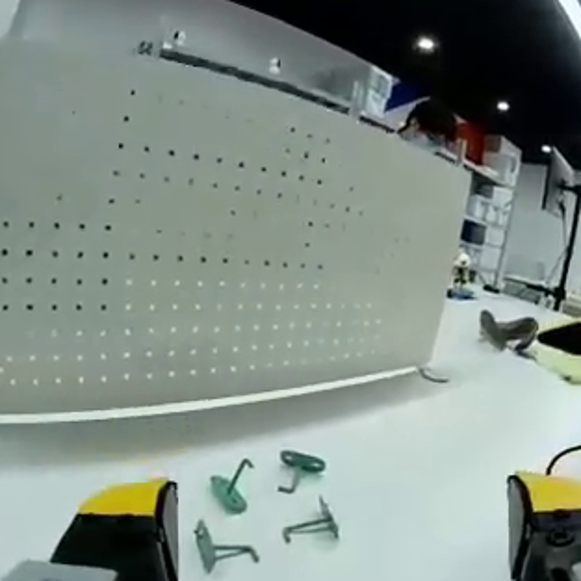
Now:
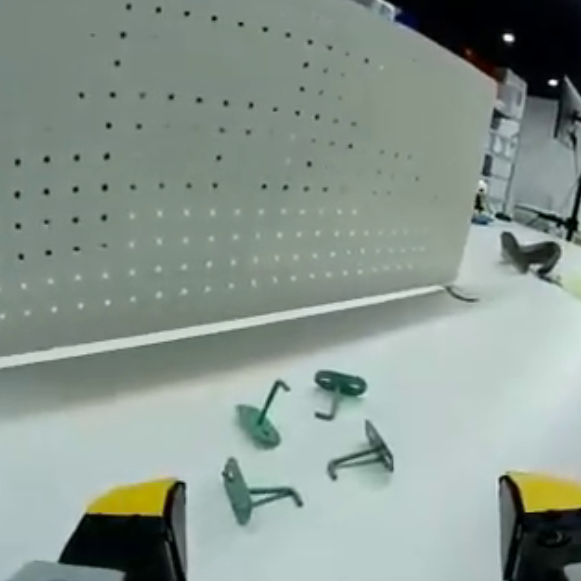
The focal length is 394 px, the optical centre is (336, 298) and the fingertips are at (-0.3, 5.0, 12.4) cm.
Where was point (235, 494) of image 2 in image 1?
[204, 548]
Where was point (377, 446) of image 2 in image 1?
[327, 517]
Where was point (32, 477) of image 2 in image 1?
[35, 519]
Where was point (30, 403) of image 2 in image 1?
[34, 458]
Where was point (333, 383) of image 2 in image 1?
[295, 461]
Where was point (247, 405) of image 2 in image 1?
[220, 476]
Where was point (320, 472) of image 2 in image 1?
[276, 535]
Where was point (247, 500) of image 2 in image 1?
[213, 554]
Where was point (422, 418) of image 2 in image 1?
[377, 492]
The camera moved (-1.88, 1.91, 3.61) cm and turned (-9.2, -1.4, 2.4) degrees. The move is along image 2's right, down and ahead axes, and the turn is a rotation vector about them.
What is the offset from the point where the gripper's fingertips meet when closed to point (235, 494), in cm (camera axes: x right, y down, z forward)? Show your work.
In image 1: (204, 548)
Lens distortion: too large to triangulate
Depth ≈ 20.1 cm
Right of the camera ≈ -5.8 cm
Down from the camera ≈ 11.3 cm
Offset = (right, down, depth) - fingertips = (-5.8, 11.3, 20.1) - (-0.3, 5.0, 12.4) = (-5.5, 6.3, 7.7) cm
Between the fingers? no
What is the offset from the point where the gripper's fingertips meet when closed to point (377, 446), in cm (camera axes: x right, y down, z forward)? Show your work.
In image 1: (327, 517)
Lens distortion: too large to triangulate
Depth ≈ 26.4 cm
Right of the camera ≈ 2.9 cm
Down from the camera ≈ 10.5 cm
Offset = (right, down, depth) - fingertips = (2.9, 10.5, 26.4) - (-0.3, 5.0, 12.4) = (3.2, 5.5, 14.0) cm
Between the fingers? no
